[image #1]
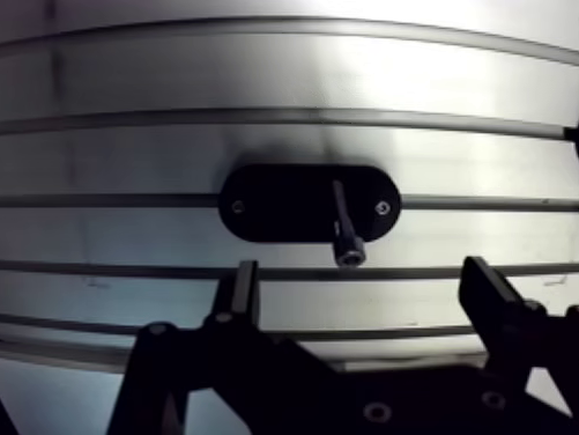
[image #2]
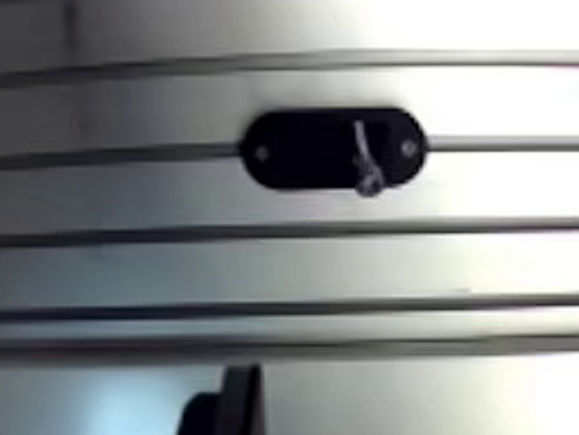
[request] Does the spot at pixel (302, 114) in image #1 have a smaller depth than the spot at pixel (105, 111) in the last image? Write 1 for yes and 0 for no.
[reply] 1
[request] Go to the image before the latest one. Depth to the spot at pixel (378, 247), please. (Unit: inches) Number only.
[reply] 10.8
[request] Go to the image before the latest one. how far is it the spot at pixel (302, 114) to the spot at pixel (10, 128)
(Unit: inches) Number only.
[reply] 7.3
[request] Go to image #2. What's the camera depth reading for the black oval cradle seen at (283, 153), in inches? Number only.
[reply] 19.1
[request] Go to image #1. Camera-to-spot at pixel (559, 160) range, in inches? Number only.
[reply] 9.9
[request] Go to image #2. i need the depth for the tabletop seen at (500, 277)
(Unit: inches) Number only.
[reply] 20.5
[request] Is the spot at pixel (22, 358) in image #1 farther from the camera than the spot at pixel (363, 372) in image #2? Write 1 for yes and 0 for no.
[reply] 0
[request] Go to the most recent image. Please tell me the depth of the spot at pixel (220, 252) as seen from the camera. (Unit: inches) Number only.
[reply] 20.5
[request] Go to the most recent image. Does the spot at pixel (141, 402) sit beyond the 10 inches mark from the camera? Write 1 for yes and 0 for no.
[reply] 1
